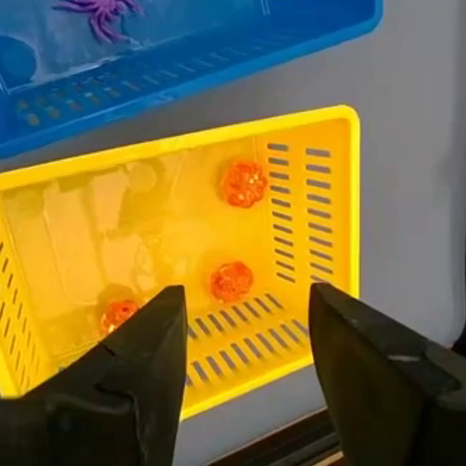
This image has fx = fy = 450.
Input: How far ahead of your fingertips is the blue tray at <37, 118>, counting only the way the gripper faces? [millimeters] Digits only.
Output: 53
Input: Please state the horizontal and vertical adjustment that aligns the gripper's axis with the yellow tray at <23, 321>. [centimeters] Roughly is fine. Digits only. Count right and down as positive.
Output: -8, 4
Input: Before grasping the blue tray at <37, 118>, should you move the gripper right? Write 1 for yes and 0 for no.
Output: 0
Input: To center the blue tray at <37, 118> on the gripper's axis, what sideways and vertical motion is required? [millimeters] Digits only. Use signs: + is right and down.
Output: -63, -40
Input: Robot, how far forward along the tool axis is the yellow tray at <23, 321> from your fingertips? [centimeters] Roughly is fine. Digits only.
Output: 6
